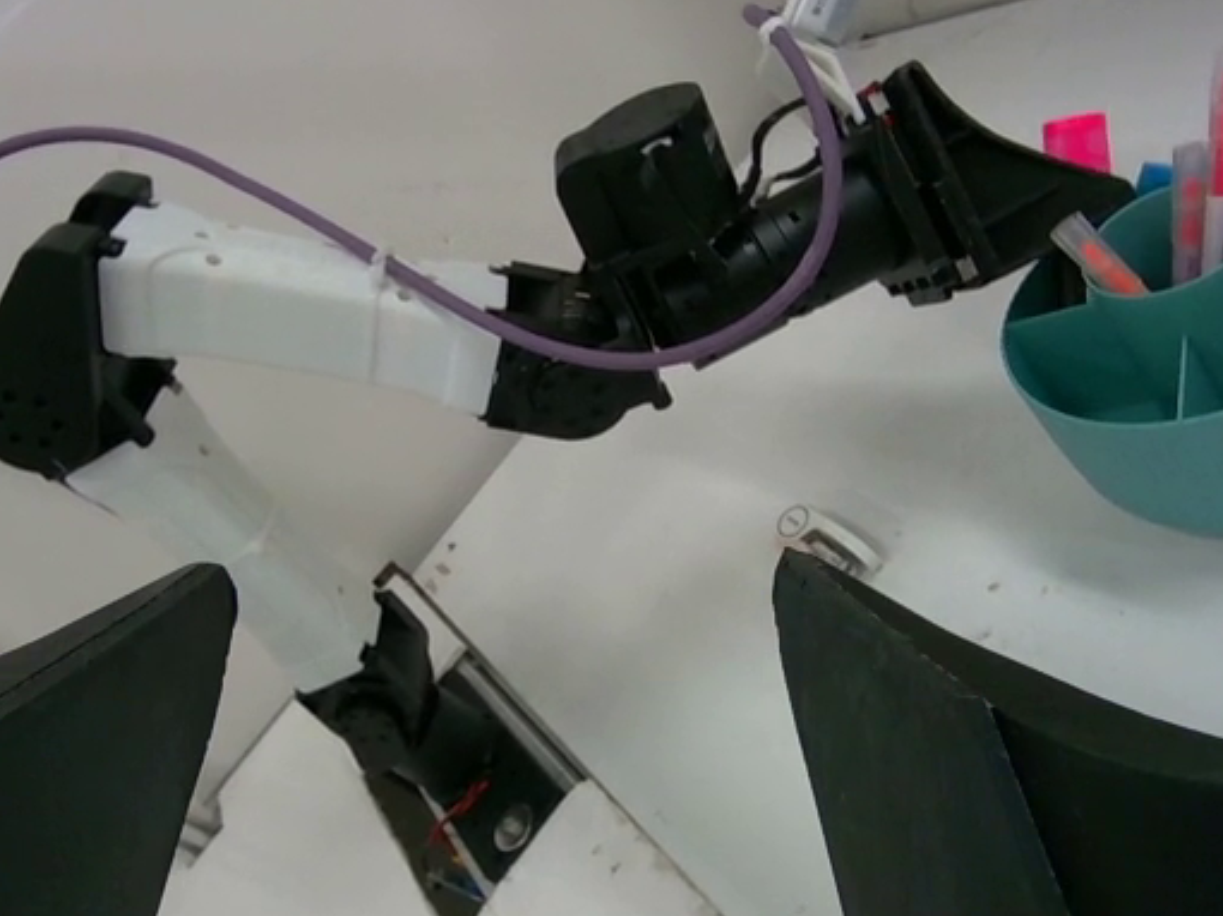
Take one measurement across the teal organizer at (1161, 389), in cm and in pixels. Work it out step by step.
Actual span ~ 13.2 cm
Edges: (1149, 195), (1149, 519)
Span in pixels = 519 - 195 = 324 px
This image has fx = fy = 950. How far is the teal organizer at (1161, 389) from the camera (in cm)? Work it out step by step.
Distance from the camera = focal length * actual span / span in pixels = 950 * 13.2 / 324 = 38.7 cm
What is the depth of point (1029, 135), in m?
0.653
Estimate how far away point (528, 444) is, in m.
0.902
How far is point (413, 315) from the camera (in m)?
0.422
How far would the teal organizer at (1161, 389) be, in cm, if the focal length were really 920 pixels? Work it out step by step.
Distance from the camera = focal length * actual span / span in pixels = 920 * 13.2 / 324 = 37.5 cm
